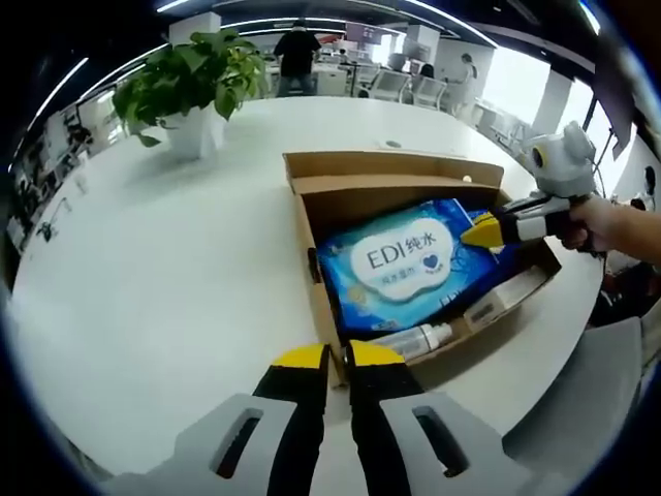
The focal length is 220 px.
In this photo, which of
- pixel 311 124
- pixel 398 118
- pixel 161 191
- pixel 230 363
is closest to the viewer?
pixel 230 363

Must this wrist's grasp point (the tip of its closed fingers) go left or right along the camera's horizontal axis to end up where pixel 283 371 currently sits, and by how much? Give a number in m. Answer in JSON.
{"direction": "left", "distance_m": 0.019}

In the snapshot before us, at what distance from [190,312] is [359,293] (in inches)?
7.18

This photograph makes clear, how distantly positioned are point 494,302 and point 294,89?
2.916 m

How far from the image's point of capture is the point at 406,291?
19.0cm

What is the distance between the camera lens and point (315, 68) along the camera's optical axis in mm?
2212

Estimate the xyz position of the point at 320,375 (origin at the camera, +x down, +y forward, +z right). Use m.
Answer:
(0.053, 0.078, -0.007)

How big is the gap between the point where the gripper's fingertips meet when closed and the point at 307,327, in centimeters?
8.5

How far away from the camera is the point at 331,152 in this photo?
0.322 m

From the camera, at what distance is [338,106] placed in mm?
714

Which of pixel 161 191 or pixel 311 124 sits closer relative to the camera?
pixel 161 191

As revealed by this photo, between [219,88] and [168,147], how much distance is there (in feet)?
1.198

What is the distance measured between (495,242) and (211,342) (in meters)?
0.301

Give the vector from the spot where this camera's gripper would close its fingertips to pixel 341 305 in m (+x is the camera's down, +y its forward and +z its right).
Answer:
(0.000, 0.060, 0.005)

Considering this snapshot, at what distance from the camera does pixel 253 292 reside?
0.217 m

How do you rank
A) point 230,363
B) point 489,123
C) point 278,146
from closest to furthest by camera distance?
1. point 230,363
2. point 278,146
3. point 489,123

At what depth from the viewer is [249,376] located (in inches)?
6.33

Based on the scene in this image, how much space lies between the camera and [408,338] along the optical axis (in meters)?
0.169

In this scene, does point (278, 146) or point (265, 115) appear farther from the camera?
point (265, 115)

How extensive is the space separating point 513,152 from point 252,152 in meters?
4.806

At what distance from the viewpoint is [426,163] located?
0.374 m

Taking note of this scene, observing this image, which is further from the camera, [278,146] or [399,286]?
[278,146]

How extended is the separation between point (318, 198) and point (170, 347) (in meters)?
0.220

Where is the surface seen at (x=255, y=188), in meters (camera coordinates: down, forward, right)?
(-0.095, 0.333, -0.136)

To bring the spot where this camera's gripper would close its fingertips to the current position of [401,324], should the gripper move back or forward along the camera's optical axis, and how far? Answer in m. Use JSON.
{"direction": "forward", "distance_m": 0.055}

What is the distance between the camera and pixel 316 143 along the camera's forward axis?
0.464 metres

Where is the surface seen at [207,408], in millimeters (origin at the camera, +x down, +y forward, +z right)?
(149, 131, -121)
